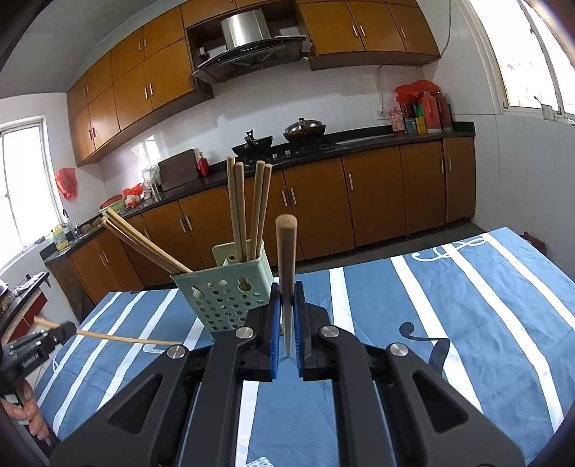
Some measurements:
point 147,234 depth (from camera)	60.3 in
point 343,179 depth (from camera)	53.5 in
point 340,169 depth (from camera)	52.5 in
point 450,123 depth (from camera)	51.6 in
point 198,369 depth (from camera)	2.4 in
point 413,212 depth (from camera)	56.3 in
